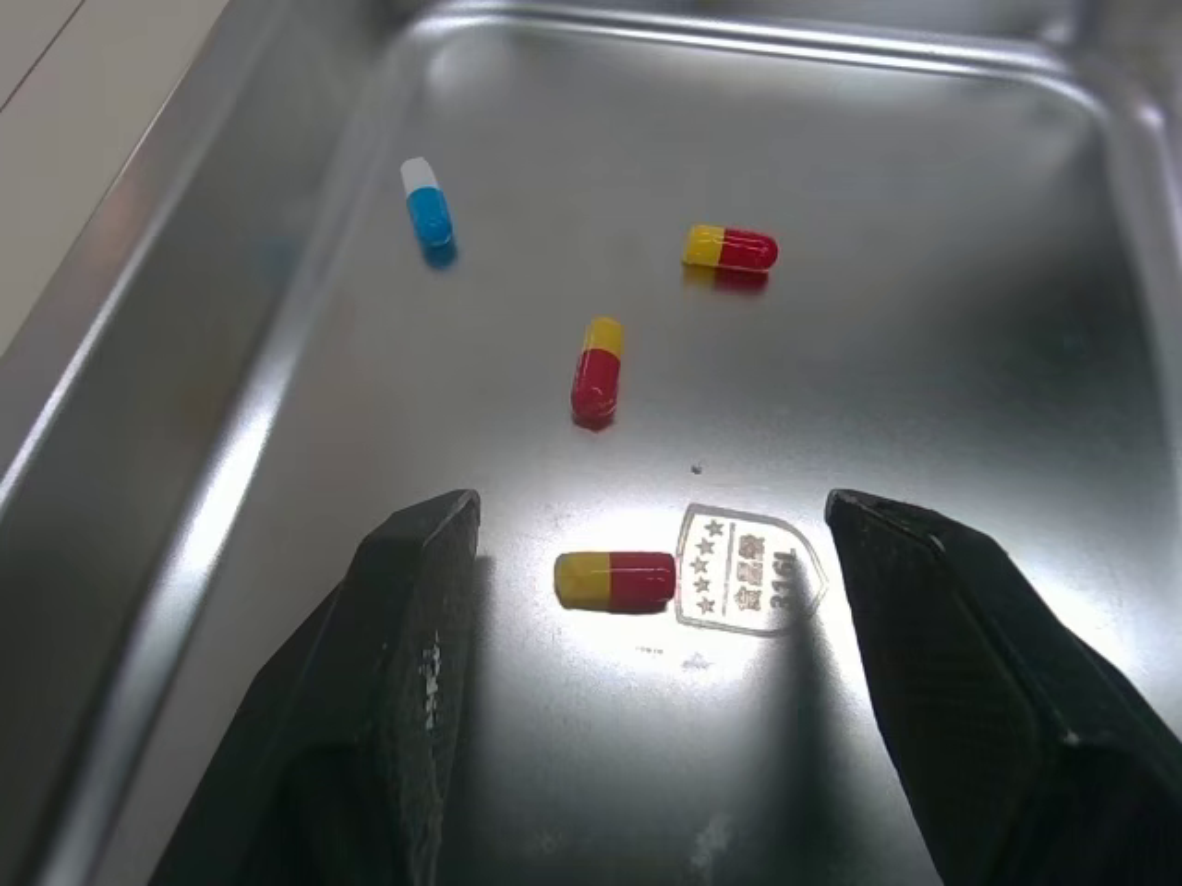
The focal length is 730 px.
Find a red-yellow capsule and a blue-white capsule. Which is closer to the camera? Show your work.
Red-yellow capsule: at (621, 580), depth ~ 10.6 cm
Blue-white capsule: at (425, 198), depth ~ 13.9 cm
Comparison: 10.6 < 13.9
Answer: red-yellow capsule
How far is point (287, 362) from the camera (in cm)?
12.9
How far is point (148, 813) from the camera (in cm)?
9.6
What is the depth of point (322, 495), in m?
0.12
